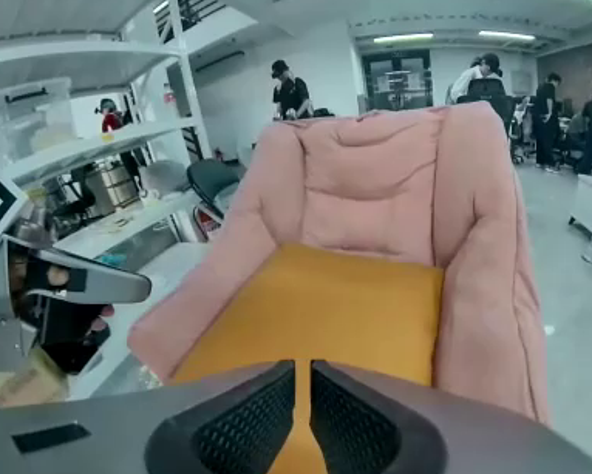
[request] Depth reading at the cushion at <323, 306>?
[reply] 0.373 meters, roughly.
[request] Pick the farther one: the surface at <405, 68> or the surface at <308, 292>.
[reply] The surface at <405, 68> is the more distant one.
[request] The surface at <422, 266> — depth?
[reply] Its depth is about 0.431 meters.
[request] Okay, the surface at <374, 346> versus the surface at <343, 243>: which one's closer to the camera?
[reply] Looks like the surface at <374, 346>.
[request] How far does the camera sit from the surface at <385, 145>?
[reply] Roughly 0.540 meters.
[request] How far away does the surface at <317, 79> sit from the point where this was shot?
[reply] It's roughly 3.933 meters from the lens.
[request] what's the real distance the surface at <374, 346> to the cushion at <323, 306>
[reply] Looks like 0.107 meters.
